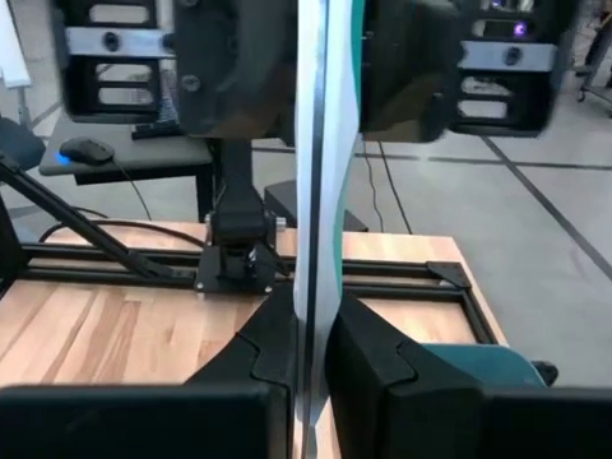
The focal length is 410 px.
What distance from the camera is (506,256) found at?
2295 mm

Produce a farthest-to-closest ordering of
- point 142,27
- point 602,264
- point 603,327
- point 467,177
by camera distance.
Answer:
point 467,177, point 602,264, point 603,327, point 142,27

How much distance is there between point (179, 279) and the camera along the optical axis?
0.654 m

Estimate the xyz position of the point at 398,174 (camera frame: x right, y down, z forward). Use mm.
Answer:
(643, -391, 2986)

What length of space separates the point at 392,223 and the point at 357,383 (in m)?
2.424

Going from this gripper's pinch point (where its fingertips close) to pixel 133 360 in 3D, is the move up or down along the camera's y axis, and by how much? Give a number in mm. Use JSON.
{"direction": "down", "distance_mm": 158}

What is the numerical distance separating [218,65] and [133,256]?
0.564 m

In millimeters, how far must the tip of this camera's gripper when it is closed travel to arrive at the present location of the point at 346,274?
611

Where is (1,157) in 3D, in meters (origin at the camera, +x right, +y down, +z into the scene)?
(-0.408, -0.097, 0.519)

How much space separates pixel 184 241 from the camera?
0.745 m

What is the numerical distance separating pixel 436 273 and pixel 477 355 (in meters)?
0.210

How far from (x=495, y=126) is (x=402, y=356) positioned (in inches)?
5.03

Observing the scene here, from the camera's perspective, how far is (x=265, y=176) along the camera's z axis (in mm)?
2745

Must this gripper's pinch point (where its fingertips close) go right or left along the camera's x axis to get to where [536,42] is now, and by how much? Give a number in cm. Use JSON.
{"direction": "right", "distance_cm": 8.1}

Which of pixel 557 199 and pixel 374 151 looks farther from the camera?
pixel 374 151

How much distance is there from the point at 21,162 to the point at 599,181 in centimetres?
361.8

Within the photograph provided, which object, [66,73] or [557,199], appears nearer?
[66,73]

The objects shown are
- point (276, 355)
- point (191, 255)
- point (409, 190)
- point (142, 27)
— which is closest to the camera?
point (276, 355)

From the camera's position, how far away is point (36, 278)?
0.639 meters

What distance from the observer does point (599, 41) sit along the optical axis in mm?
4539

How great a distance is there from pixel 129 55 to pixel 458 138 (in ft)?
12.350

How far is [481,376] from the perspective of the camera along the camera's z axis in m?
0.532

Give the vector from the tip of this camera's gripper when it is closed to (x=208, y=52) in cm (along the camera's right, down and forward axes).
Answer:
(-3.2, -7.5, 1.9)

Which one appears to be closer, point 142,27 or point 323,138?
point 323,138

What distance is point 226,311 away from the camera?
2.060 ft

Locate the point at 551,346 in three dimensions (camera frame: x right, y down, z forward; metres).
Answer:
(1.019, 0.487, 1.811)

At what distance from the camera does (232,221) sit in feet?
1.895
